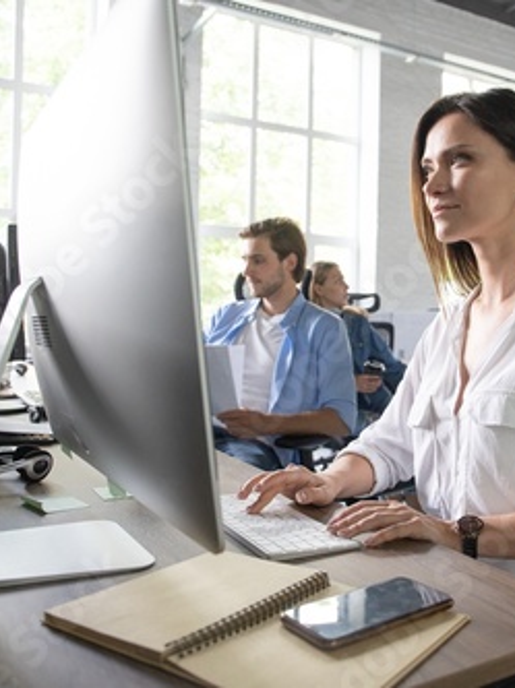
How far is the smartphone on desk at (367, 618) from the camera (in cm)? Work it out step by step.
Edges: (292, 633), (443, 591)
Real size: about 13.9 cm
Apparent size = sqrt((443 - 292)^2 + (633 - 591)^2) = 157 px
Focal length: about 730 px
Distance from the camera = focal length * real size / apparent size = 730 * 13.9 / 157 = 64.6 cm
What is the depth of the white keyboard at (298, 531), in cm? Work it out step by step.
Edges: (227, 534), (358, 541)
Real size: about 16.5 cm
Apparent size = sqrt((358 - 227)^2 + (541 - 534)^2) = 131 px
Distance from the camera = focal length * real size / apparent size = 730 * 16.5 / 131 = 91.9 cm
